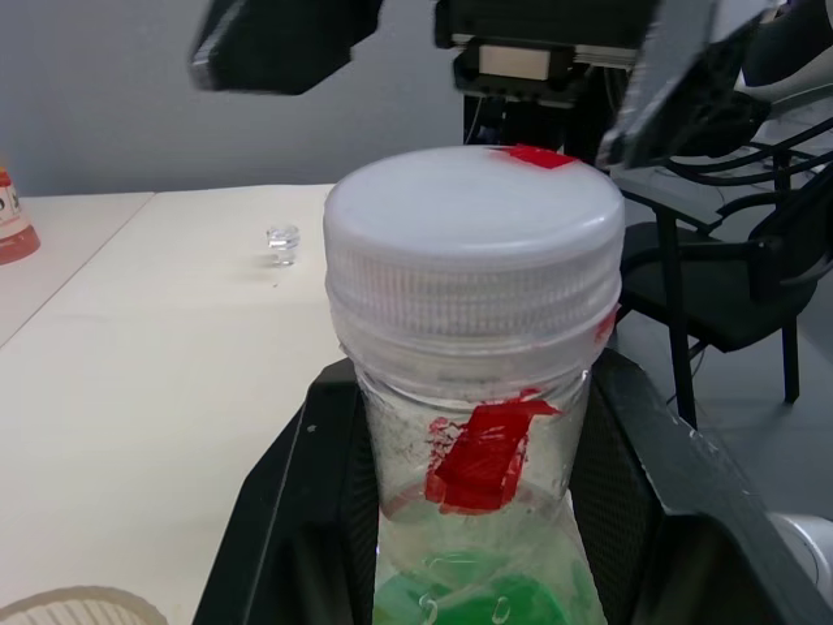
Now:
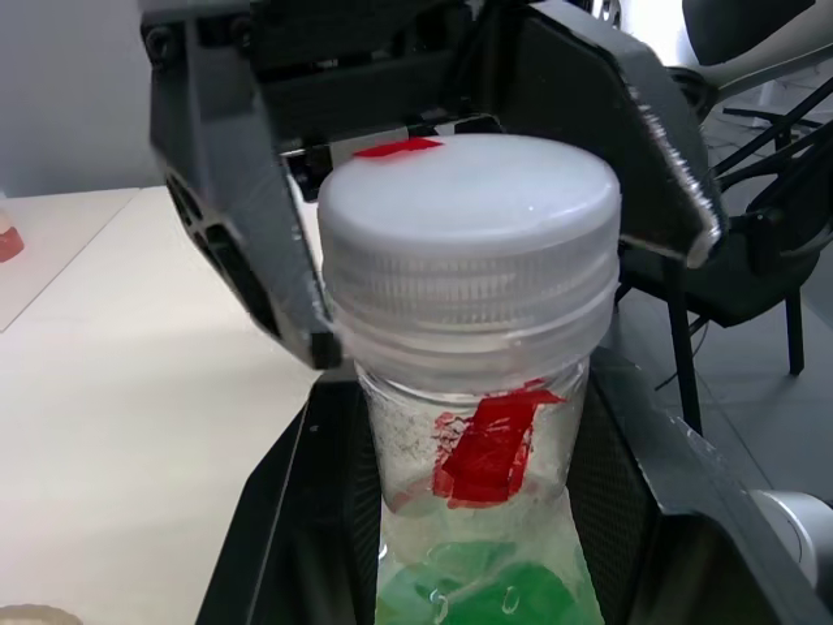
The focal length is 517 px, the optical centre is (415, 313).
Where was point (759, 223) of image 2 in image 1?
[760, 250]
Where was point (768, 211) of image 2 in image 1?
[769, 239]
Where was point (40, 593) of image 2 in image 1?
[65, 581]
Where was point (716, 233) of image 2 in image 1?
moved
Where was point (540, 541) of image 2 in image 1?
moved
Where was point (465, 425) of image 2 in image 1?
moved
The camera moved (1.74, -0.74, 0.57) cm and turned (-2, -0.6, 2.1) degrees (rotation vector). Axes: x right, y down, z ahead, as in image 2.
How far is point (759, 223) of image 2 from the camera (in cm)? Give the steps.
Same point in image 1: (760, 250)
Lens distortion: small
With the camera's turn undone = (760, 250) rotated by (2, 0.6, -2.1) degrees = (767, 218)
Shift in x = 767 − 759 = 8 px, too small to triangulate
Depth ≈ 82.8 cm
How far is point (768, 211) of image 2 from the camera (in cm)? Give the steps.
Same point in image 1: (769, 239)
Lens distortion: small
With the camera's turn undone = (769, 239) rotated by (2, 0.6, -2.1) degrees = (776, 207)
Shift in x = 776 − 768 = 8 px, too small to triangulate
Depth ≈ 82.2 cm
